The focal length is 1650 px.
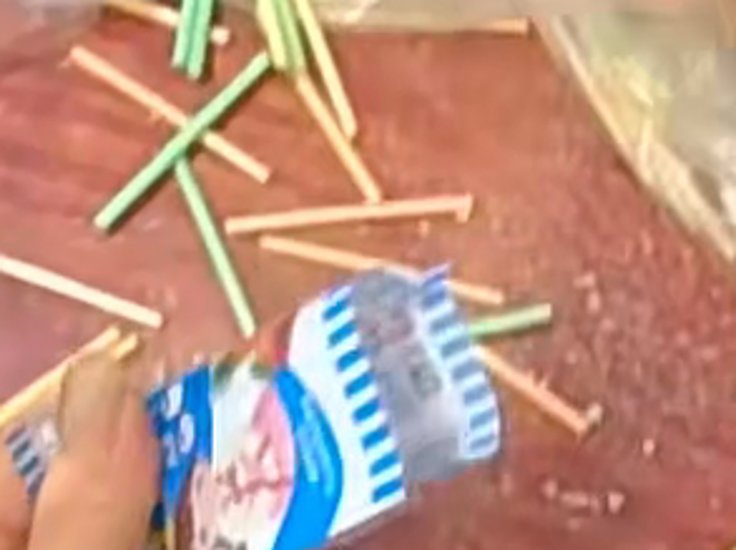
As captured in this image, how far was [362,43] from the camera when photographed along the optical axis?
1.382 ft

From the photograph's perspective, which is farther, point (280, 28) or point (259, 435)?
point (280, 28)

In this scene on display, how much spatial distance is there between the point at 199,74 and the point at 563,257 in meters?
0.103

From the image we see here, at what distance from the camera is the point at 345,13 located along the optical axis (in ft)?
1.375

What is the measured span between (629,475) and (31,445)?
0.147 m

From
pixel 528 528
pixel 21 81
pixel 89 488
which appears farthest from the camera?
pixel 21 81

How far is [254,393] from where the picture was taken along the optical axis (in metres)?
0.276

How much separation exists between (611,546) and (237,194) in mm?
124

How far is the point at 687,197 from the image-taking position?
40.4 centimetres

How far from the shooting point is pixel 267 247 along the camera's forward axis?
1.325 feet

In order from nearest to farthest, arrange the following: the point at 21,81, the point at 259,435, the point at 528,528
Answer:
1. the point at 259,435
2. the point at 528,528
3. the point at 21,81

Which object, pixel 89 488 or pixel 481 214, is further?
pixel 481 214

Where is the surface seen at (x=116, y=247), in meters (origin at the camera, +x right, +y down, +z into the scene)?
(-0.062, -0.007, 0.408)

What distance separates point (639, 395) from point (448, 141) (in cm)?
8.0

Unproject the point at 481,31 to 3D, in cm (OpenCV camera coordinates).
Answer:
(2.9, -6.3, 42.1)

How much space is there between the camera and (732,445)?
0.391 meters

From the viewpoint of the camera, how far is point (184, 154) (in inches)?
16.27

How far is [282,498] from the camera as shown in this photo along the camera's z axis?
269 mm

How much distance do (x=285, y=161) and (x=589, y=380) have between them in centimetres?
9.3

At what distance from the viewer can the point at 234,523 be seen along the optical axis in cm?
27.4

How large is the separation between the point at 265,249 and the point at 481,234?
5.4 cm

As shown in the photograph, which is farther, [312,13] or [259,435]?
[312,13]

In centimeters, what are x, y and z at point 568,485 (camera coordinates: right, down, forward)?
(4.7, 4.9, 38.8)
